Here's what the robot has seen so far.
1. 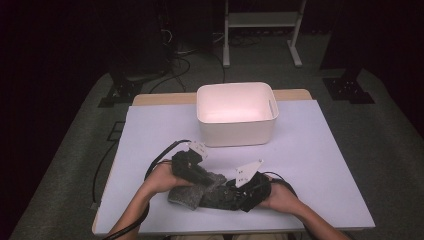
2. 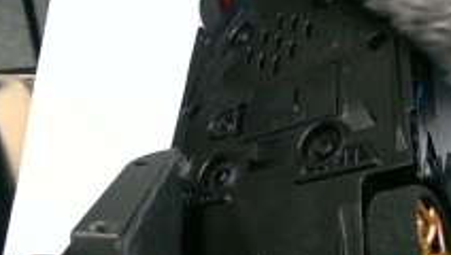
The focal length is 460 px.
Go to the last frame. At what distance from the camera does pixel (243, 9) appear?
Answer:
4.7 inches.
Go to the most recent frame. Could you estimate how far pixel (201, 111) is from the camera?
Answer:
4.4 inches.
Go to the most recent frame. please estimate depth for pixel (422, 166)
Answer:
2.9 inches.
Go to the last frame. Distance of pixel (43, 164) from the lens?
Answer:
5.9 inches.
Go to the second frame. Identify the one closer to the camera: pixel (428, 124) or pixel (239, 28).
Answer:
Pixel (428, 124).
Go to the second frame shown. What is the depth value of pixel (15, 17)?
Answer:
45.4 inches.
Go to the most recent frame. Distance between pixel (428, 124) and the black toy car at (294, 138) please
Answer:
1.0 inches.
